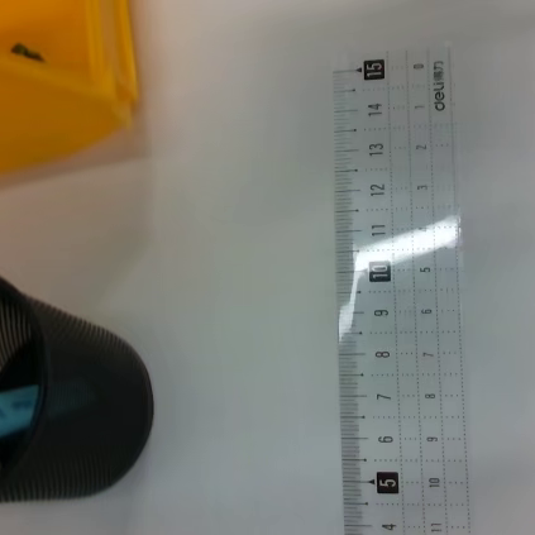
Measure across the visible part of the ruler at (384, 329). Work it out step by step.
True size ≈ 4.9 cm
Endpoints: (339, 331), (461, 326)
Size in the image = √((461 − 339)² + (331 − 326)²) = 122 px
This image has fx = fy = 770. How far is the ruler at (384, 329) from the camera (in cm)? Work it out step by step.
Depth = focal length × true size ÷ size in the image = 770 × 4.9 ÷ 122 = 30.9 cm
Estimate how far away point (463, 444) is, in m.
0.305
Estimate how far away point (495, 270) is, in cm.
31.7
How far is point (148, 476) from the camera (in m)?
0.339
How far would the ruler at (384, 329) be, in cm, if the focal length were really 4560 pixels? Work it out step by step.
Depth = focal length × true size ÷ size in the image = 4560 × 4.9 ÷ 122 = 183.1 cm
